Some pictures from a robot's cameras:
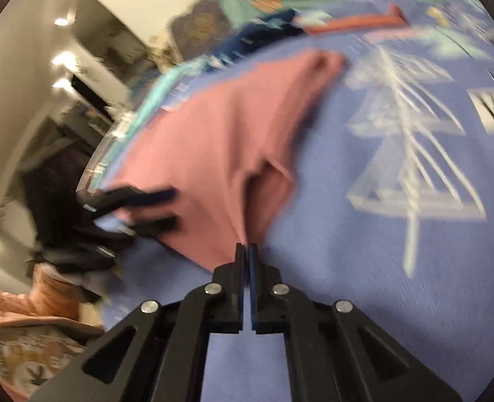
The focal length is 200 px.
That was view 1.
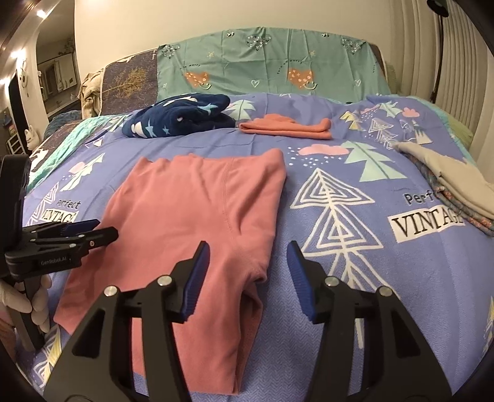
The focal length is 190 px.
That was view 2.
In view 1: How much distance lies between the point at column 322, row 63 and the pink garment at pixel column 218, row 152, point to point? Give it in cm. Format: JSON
{"result_cm": 14.8}
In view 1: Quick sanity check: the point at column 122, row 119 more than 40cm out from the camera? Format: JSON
{"result": true}
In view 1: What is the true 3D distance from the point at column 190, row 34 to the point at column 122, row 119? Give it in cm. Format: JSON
{"result_cm": 76.3}
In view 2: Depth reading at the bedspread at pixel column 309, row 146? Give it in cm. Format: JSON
{"result_cm": 31.3}
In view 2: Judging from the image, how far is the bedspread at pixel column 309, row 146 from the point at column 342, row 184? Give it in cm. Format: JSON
{"result_cm": 11.7}
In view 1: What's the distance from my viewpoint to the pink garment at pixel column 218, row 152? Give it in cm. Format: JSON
{"result_cm": 18.1}
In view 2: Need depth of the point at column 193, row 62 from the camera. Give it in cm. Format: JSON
{"result_cm": 89.5}
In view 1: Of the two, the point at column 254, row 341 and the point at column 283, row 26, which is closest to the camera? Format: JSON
{"result": "point at column 254, row 341"}
